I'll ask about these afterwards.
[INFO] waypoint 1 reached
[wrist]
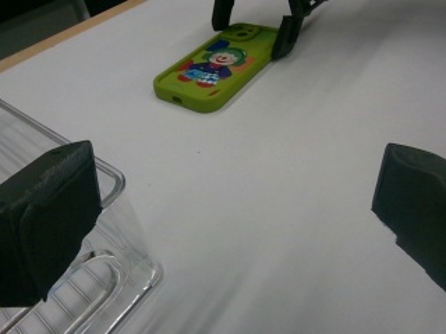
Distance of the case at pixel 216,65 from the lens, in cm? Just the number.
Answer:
29.6
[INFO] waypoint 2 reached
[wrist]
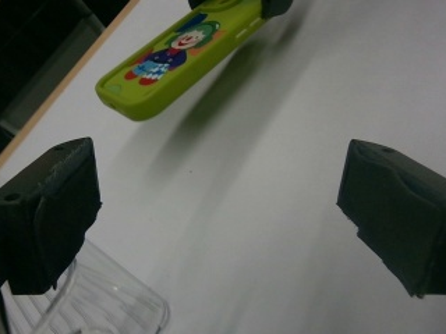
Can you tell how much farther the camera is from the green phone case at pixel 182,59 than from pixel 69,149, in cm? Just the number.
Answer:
10.8
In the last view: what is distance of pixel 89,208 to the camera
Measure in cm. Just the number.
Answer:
9.1
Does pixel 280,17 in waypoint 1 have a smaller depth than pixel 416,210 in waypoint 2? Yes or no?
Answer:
No.
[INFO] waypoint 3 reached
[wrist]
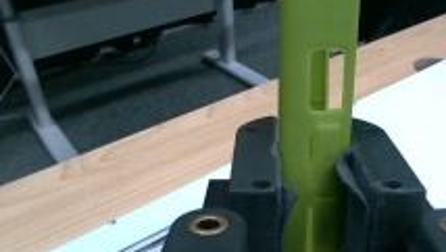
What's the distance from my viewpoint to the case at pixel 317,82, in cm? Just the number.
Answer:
9.6
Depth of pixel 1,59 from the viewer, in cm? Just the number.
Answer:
165.6
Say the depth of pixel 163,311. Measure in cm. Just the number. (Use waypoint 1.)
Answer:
15.0
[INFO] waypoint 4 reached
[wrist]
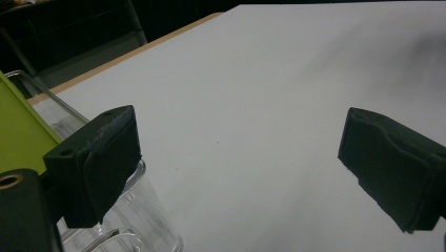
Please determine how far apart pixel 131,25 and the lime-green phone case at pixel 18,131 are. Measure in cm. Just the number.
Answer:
174.8
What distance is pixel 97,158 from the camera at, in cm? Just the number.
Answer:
6.8
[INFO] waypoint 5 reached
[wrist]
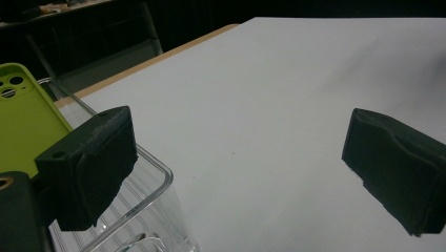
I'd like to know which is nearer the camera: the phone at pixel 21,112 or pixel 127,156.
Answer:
pixel 127,156
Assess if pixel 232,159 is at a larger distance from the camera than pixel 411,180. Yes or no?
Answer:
Yes.
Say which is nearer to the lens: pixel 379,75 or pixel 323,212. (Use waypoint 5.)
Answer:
pixel 323,212
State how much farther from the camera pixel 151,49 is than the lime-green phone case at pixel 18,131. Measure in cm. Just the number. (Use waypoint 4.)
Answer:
24.8
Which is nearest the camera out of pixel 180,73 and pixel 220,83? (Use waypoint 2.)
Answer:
pixel 180,73
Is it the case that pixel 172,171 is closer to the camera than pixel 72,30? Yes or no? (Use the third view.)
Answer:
Yes.
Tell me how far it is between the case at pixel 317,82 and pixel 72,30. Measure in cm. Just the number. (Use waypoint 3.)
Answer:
154.4
